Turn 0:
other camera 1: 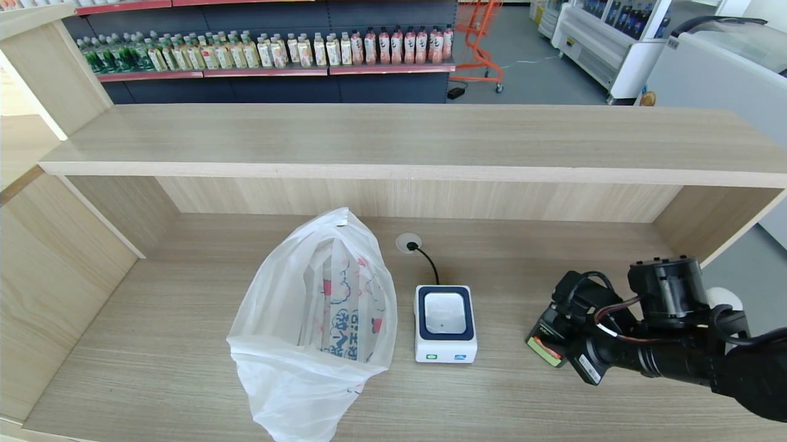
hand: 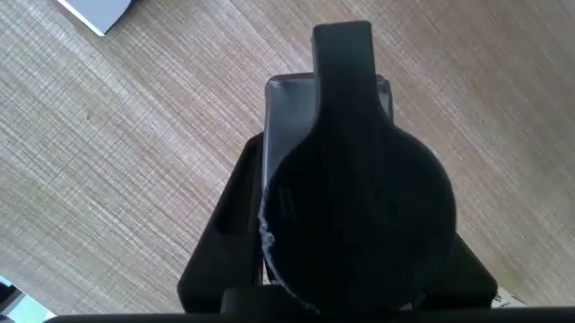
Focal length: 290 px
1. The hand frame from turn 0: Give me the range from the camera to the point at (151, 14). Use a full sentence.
The point at (151, 14) is at a depth of 17.1 cm.
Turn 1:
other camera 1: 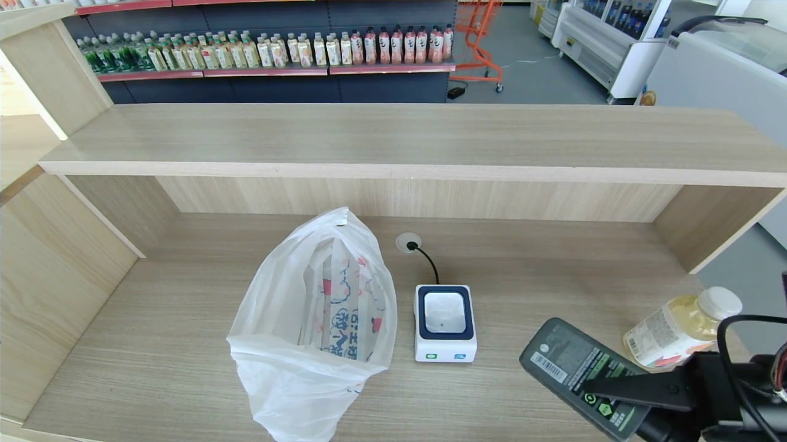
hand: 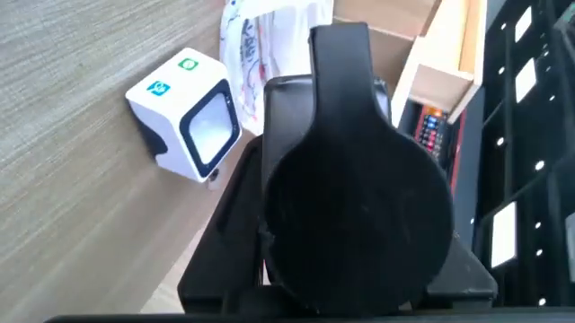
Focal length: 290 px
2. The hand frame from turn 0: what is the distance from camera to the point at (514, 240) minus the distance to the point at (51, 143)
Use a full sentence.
Along the depth axis, the point at (514, 240) lies beyond the point at (51, 143) by 4.4 cm.
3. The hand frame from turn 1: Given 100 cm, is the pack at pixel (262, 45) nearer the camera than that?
yes
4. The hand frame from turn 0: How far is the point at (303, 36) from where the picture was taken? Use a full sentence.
The camera is separated from the point at (303, 36) by 18.4 cm.
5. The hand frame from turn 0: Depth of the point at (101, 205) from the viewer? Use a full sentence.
Relative to the camera, the point at (101, 205) sits at a depth of 17.7 cm.
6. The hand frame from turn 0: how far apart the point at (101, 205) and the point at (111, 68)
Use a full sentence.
As the crow flies, the point at (101, 205) to the point at (111, 68) is 8.3 cm.
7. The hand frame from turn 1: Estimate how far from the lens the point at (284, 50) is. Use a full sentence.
The range from the camera to the point at (284, 50) is 54.7 cm.
